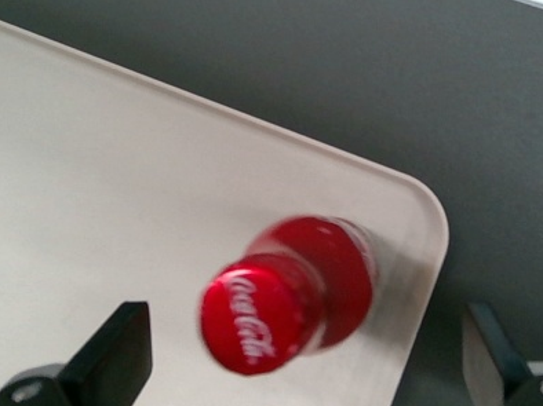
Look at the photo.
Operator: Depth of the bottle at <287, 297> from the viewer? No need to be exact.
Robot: ~13 cm
